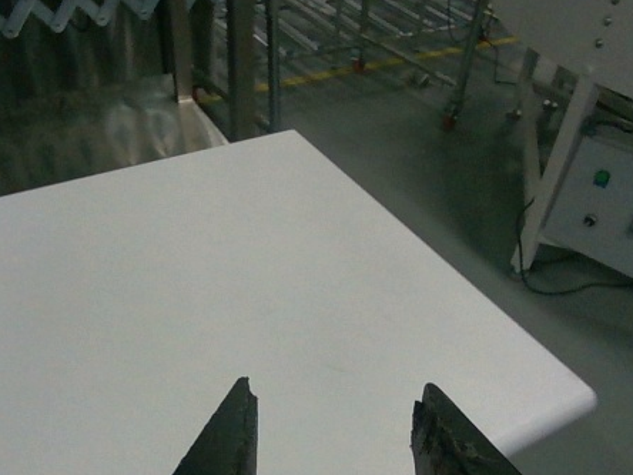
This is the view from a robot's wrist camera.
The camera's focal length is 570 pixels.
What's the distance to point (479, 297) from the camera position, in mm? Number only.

516

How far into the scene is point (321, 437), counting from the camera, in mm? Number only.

391

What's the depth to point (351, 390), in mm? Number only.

427

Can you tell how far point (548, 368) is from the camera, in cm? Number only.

45.3

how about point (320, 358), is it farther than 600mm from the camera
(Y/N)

N.

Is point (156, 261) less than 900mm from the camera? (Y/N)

Y.

